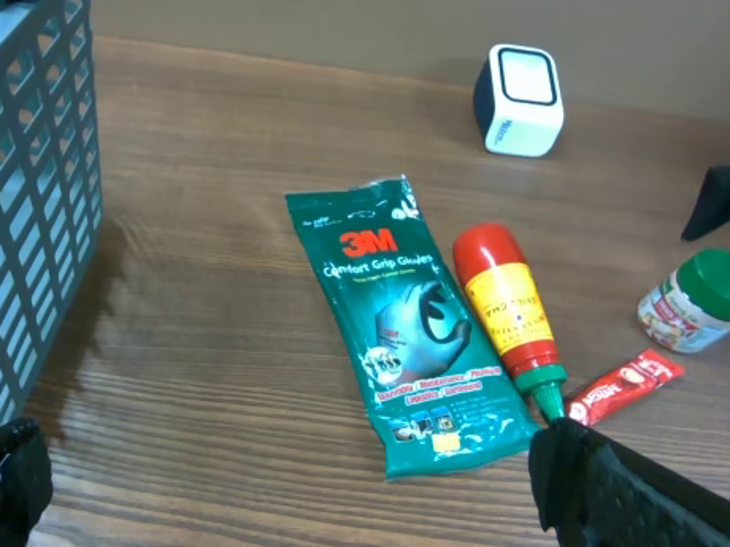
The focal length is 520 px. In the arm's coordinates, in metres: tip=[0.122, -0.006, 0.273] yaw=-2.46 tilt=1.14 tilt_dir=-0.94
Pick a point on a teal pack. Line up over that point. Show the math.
Teal pack: pixel (446, 409)
Where the gripper would land: below the picture
Error right in the picture ≈ 0.148 m
Error up in the picture ≈ 0.127 m
Picture right, in the arm's axes = (cos(yaw), sin(yaw)) = (cos(-2.46), sin(-2.46)) = (-0.777, -0.630)
Picture up, in the arm's axes = (-sin(yaw), cos(yaw)) = (0.630, -0.777)
Move = error right × picture right + error up × picture up = 0.148 × (-0.777, -0.630) + 0.127 × (0.630, -0.777) = (-0.035, -0.192) m
Goal = tip + move = (0.122, -0.006) + (-0.035, -0.192) = (0.087, -0.198) m
Length of the move = √((-0.035)² + (-0.192)²) = 0.195 m
Lined up before the move (within 0.02 m)? 0.195 ≥ 0.02, so no
